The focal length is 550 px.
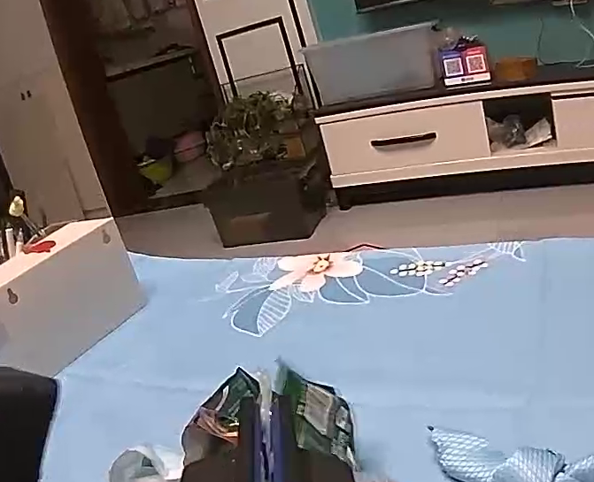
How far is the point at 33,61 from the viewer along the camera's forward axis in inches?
104.30

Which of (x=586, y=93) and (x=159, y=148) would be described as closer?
(x=586, y=93)

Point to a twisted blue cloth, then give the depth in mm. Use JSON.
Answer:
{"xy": [542, 461], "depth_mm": 247}

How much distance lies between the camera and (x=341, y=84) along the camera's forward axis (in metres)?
1.948

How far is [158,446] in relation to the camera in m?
0.387

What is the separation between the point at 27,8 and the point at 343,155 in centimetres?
197.6

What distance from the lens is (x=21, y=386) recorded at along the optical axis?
148 millimetres

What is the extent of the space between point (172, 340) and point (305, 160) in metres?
1.509

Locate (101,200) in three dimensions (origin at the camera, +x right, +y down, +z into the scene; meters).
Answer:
(-1.089, -0.237, 2.915)

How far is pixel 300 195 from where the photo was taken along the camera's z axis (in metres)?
1.855

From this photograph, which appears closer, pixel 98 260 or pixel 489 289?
pixel 489 289

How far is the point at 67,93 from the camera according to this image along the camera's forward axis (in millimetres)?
2668

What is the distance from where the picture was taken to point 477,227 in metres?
1.619

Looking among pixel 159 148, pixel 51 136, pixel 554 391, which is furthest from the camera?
pixel 159 148

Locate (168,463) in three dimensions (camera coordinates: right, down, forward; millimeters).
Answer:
(-81, 140, 318)

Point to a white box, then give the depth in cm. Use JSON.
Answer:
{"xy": [55, 302], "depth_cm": 54.0}

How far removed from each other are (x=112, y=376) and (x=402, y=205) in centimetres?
157.0

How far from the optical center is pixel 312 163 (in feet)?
6.368

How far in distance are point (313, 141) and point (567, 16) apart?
109.3 centimetres
